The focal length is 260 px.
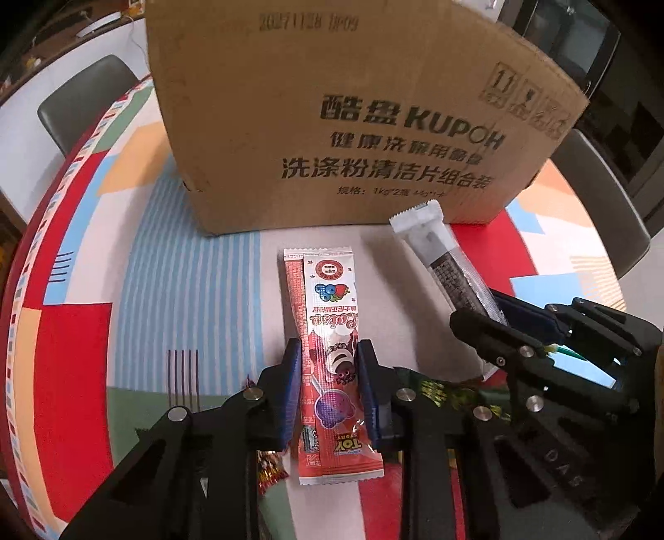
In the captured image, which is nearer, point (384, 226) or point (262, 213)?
point (262, 213)

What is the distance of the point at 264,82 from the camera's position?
0.070 meters

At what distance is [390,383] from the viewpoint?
86 millimetres

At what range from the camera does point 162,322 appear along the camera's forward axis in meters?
0.127

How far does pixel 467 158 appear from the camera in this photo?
0.117m

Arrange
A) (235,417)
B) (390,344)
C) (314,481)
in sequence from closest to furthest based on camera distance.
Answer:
(235,417) → (314,481) → (390,344)

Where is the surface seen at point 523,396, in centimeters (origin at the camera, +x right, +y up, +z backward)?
(7.0, -4.1, -6.6)

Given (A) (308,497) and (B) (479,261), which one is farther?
(B) (479,261)

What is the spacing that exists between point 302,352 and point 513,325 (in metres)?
0.116

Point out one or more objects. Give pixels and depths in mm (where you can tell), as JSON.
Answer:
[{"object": "colourful patterned tablecloth", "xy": [174, 290], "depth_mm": 137}, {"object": "long red snack packet", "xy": [329, 344], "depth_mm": 119}, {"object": "clear packet", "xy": [446, 266]}, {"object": "cardboard box", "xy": [332, 116], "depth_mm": 90}, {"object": "small foil-wrapped candy", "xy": [267, 477], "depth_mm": 90}]

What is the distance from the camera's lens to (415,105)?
0.086 metres

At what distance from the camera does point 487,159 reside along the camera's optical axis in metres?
0.118

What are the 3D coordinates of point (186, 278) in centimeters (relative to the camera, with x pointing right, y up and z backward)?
(-8.9, 0.3, -14.1)

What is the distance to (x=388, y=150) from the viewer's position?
11.1 cm

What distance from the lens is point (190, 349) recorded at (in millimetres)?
124

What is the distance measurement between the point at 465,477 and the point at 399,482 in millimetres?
76

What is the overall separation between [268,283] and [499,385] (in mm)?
165

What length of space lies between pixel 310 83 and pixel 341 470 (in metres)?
0.161
